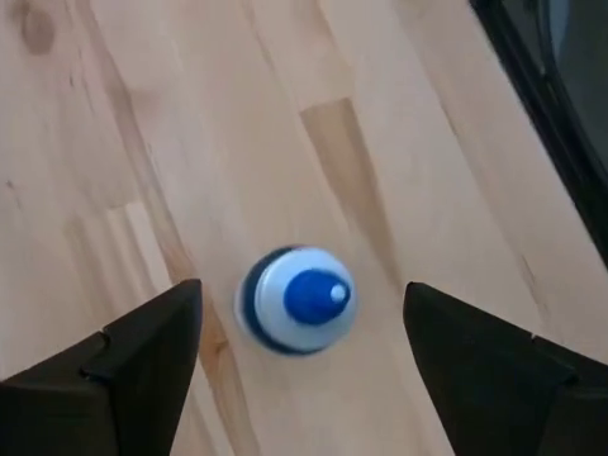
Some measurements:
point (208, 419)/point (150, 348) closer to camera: point (150, 348)
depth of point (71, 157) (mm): 197
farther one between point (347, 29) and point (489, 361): point (347, 29)
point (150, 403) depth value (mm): 69
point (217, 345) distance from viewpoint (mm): 194
